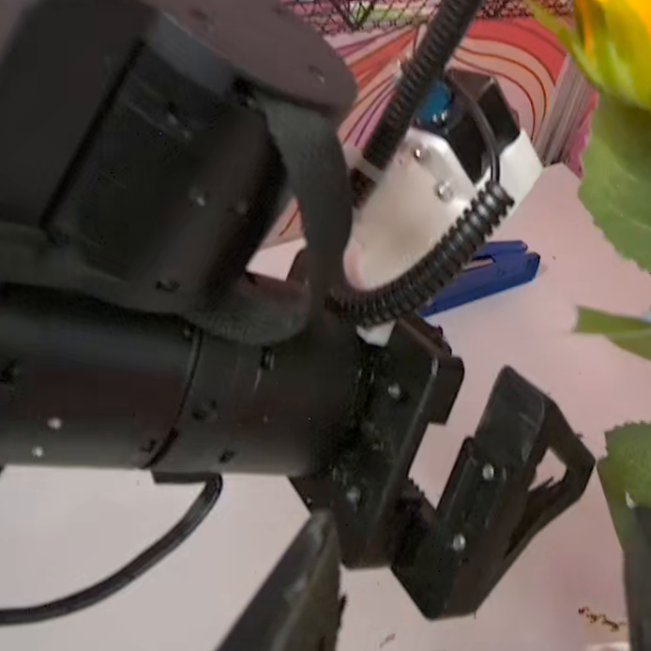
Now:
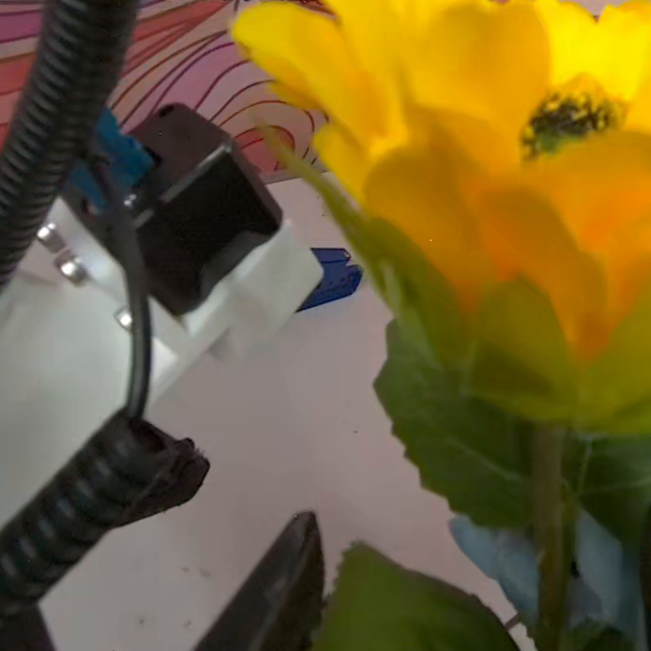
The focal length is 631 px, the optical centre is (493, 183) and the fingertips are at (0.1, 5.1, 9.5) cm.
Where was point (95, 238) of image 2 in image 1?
[431, 133]
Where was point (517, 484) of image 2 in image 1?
out of view
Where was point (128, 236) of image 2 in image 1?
[445, 133]
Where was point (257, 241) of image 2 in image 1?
[507, 143]
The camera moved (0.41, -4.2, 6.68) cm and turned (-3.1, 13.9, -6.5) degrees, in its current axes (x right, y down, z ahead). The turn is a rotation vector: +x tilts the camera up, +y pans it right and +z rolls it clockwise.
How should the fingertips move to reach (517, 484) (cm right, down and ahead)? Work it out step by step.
Match in image 1: out of view, so can't triangulate
Depth by eye ≈ 10.0 cm
Right of the camera ≈ 0.4 cm
Down from the camera ≈ 4.4 cm
From the fingertips = (right, down, depth) − fingertips = (0.4, 4.4, 10.0) − (0.1, 5.1, 9.5) = (0.3, -0.7, 0.5) cm
Between the fingers? maybe
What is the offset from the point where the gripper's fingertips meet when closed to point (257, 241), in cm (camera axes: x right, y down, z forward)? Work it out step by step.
Match in image 1: (507, 143)
Lens distortion: small
Without the rotation = (507, 143) rotated by (3.1, -13.9, 6.5) degrees = (358, 100)
Shift in y = 100 − 241 = -141 px
Pixels from centre = 100 − 183 = -83 px
Depth = (focal length × move down − pixels from centre × move ahead) / shift = (631 × (-4.2) − (-83) × 6.68) / (-141) = (-2650.2 − (-554.44)) / (-141) = -2095.76 / (-141) = 14.9 cm
Right of the camera = (x − centre x) × depth / focal length = (257 − 493) × 14.9 / 631 = -5.6 cm
Down from the camera = (y − centre y) × depth / focal length = (241 − 183) × 14.9 / 631 = 1.4 cm
From the fingertips = (right, down, depth) − fingertips = (-5.6, 1.4, 14.9) − (0.1, 5.1, 9.5) = (-5.7, -3.7, 5.4) cm
Between the fingers? no
